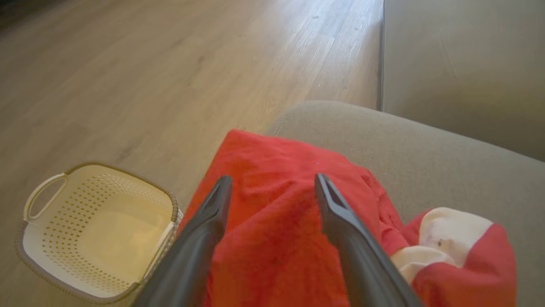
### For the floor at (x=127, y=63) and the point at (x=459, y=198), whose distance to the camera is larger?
The floor at (x=127, y=63)

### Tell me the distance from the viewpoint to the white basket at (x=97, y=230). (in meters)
Roughly 0.528 meters

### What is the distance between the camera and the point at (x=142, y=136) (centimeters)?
Roughly 75.6 centimeters

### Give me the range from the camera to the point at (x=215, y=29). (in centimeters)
Roughly 111.6 centimeters

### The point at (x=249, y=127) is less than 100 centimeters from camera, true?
Yes

